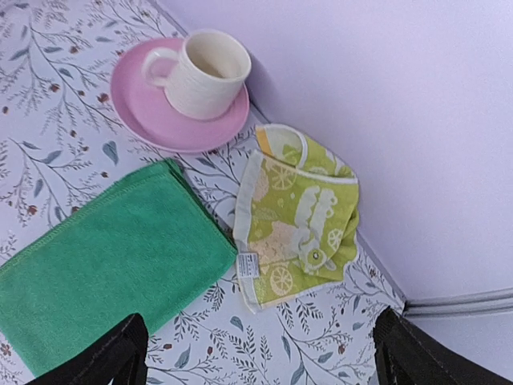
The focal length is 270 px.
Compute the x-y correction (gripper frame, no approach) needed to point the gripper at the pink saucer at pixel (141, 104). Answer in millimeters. 153 millimeters to the left / 51 millimeters up
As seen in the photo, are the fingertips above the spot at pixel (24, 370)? yes
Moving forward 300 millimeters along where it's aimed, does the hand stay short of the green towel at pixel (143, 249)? no
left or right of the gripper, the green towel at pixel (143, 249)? left
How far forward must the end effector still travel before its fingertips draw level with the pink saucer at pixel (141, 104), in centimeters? approximately 28.2 centimeters
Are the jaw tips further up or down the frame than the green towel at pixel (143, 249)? down
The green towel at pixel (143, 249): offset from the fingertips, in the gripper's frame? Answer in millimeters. 122 millimeters to the left / 83 millimeters down / 154 millimeters forward
